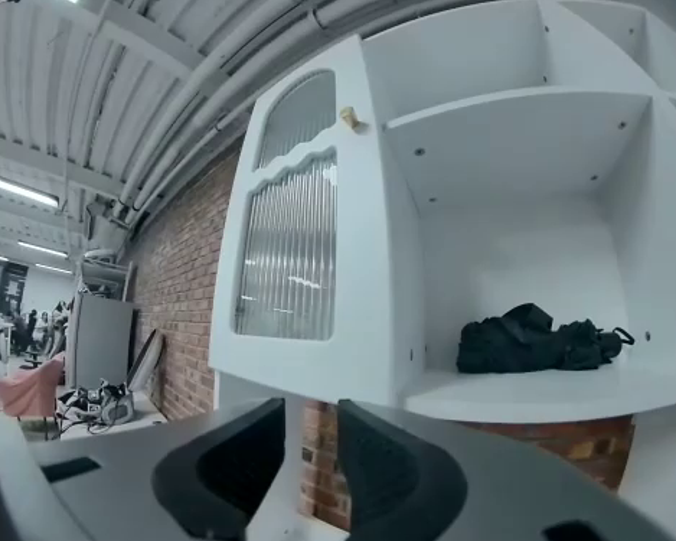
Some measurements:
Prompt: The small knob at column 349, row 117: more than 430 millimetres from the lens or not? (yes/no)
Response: No

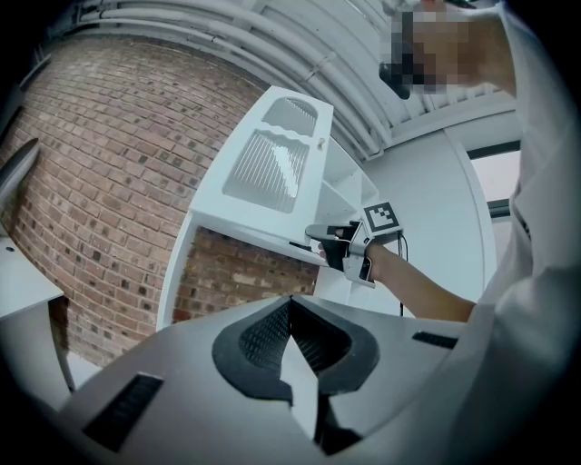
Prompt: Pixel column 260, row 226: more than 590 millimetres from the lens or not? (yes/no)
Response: No

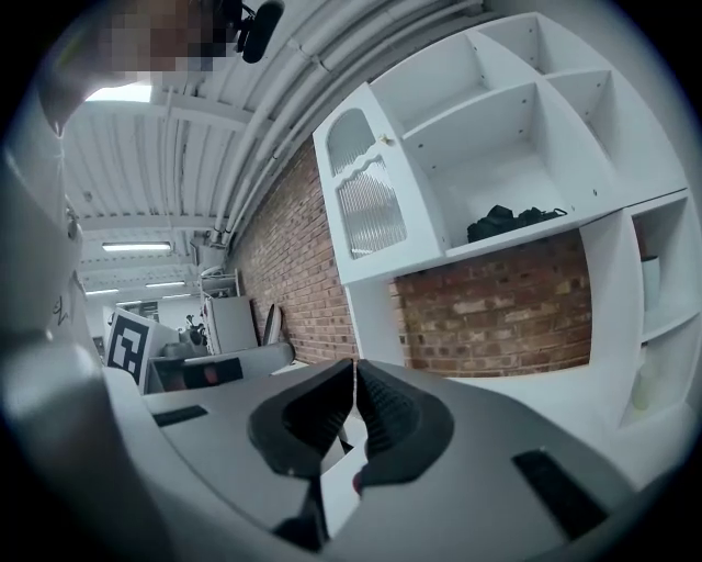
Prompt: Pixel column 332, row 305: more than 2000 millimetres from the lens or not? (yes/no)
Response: No

